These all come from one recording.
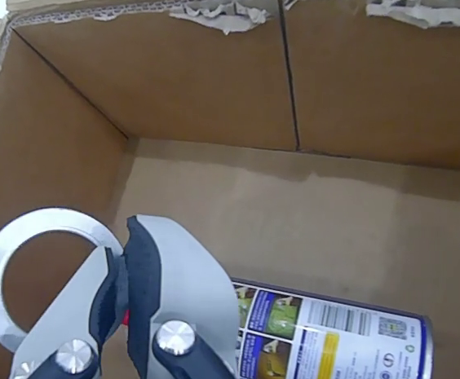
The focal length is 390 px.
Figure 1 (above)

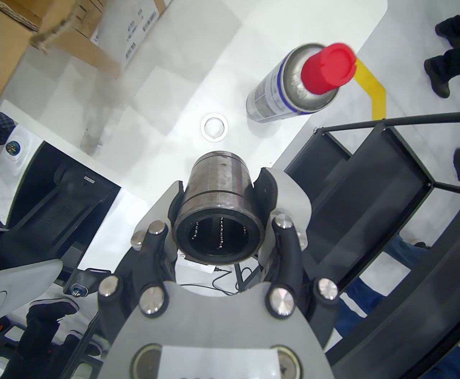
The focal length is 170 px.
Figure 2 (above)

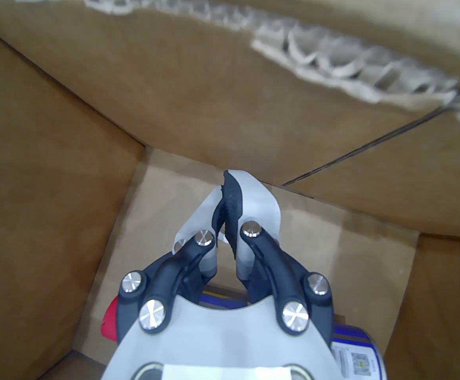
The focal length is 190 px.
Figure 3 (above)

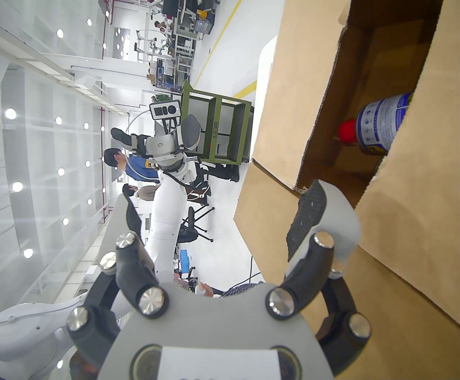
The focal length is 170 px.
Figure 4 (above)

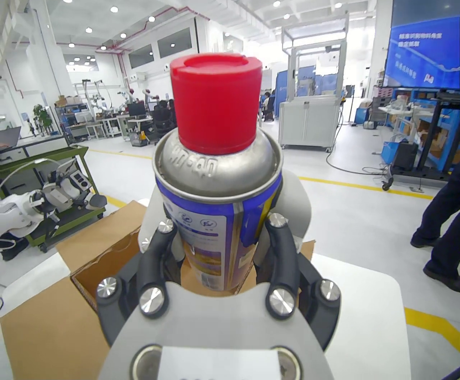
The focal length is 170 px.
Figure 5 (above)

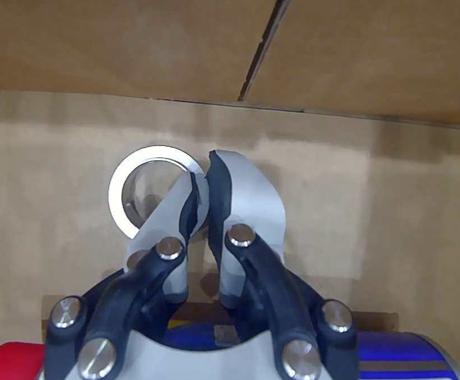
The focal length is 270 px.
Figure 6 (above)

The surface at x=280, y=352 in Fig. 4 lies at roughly 46 millimetres from the camera.
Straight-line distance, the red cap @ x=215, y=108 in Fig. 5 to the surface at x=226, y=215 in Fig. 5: 42 millimetres.
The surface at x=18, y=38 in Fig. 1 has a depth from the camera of 211 millimetres.
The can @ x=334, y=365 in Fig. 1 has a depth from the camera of 200 millimetres.
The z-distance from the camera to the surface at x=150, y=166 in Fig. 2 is 323 millimetres.
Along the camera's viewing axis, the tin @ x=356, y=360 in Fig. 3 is 110 millimetres out.
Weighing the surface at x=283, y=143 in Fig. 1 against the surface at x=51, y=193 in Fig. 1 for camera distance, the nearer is the surface at x=51, y=193 in Fig. 1.
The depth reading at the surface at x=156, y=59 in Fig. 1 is 219 millimetres.
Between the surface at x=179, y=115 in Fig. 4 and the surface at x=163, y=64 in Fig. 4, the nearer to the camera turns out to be the surface at x=179, y=115 in Fig. 4.
